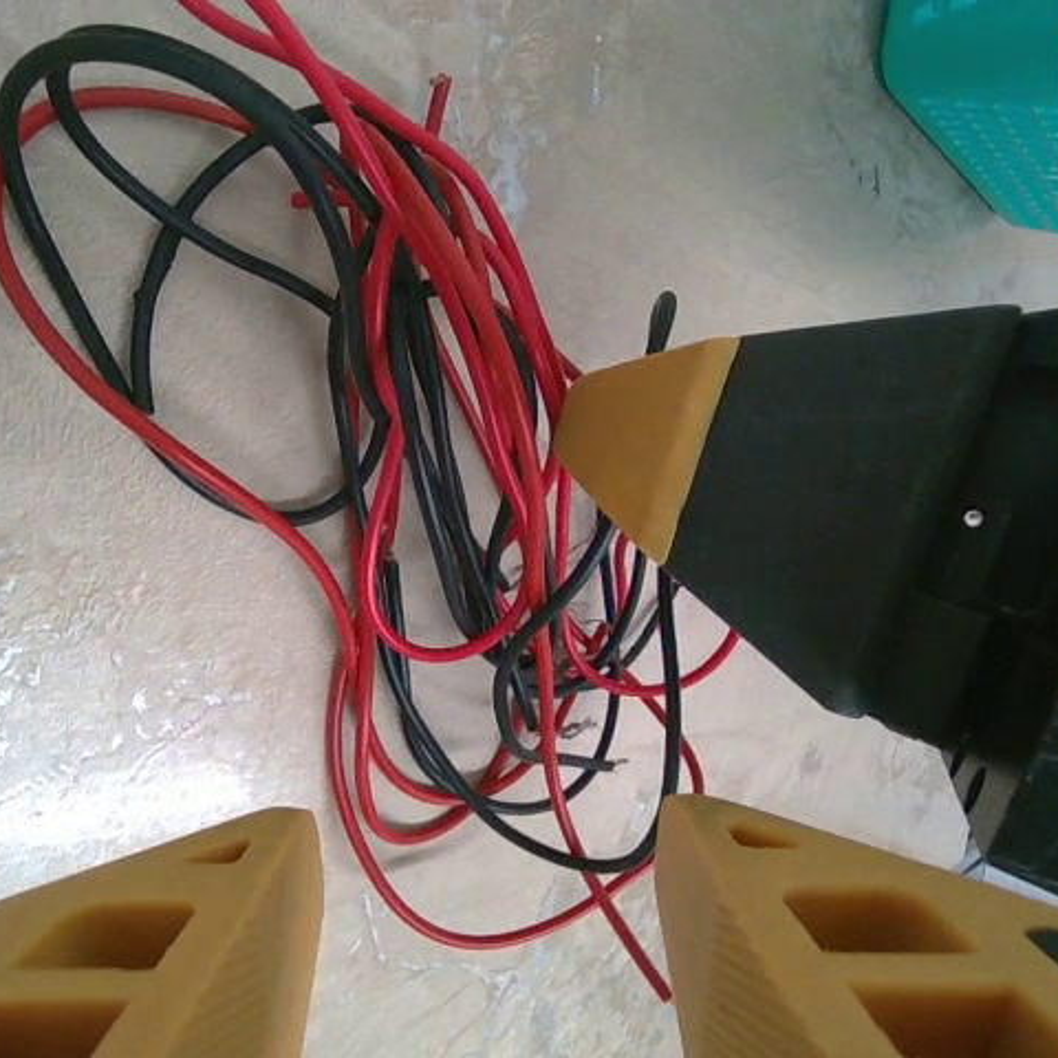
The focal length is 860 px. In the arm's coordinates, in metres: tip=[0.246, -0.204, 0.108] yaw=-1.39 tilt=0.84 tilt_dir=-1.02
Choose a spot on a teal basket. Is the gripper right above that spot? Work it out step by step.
Teal basket: at (975, 67)
Spot straight below the gripper: (115, 644)
Offset right in the picture ≈ 0.293 m
Offset up in the picture ≈ 0.155 m
Picture right, in the arm's axes = (cos(yaw), sin(yaw)) = (cos(-1.39), sin(-1.39)) = (0.180, -0.984)
Picture up, in the arm's axes = (-sin(yaw), cos(yaw)) = (0.984, 0.180)
Move = offset right * picture right + offset up * picture up = 0.293 * (0.180, -0.984) + 0.155 * (0.984, 0.180) = (0.205, -0.260) m
Goal = tip + move = (0.246, -0.204) + (0.205, -0.260) = (0.451, -0.464) m
Length of the move = sqrt(0.205^2 + (-0.260)^2) = 0.331 m
Lined up (within 0.02 m)? 0.331 >= 0.02, so no
